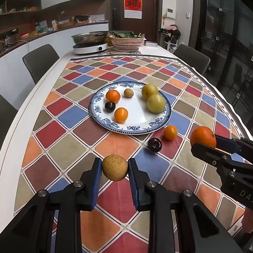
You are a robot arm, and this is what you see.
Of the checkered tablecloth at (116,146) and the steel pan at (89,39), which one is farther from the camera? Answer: Between the steel pan at (89,39) and the checkered tablecloth at (116,146), the one lying at greater depth is the steel pan.
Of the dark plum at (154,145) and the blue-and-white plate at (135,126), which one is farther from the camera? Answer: Between the blue-and-white plate at (135,126) and the dark plum at (154,145), the one lying at greater depth is the blue-and-white plate.
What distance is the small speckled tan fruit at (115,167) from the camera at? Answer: The small speckled tan fruit at (115,167) lies at roughly 10.5 cm from the camera.
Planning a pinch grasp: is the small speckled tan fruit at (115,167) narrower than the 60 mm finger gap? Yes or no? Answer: Yes
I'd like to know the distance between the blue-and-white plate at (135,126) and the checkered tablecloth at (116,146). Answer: Between the blue-and-white plate at (135,126) and the checkered tablecloth at (116,146), the distance is 6.3 cm.
